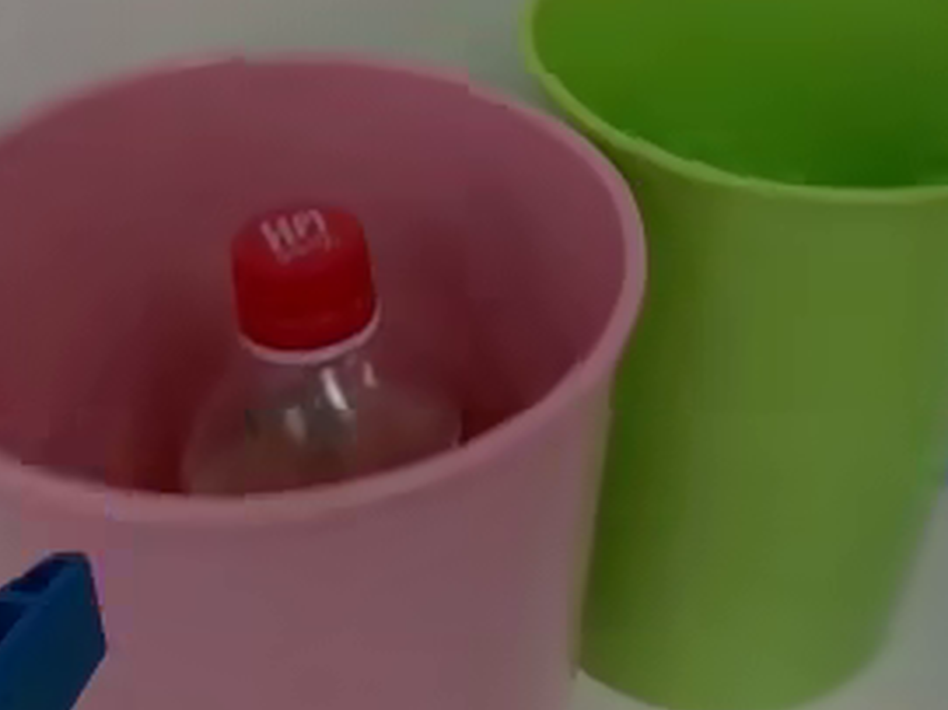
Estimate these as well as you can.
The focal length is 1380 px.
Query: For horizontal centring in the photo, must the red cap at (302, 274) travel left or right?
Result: right
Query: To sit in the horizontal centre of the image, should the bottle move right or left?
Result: right
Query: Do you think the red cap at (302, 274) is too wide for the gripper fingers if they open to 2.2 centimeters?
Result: yes
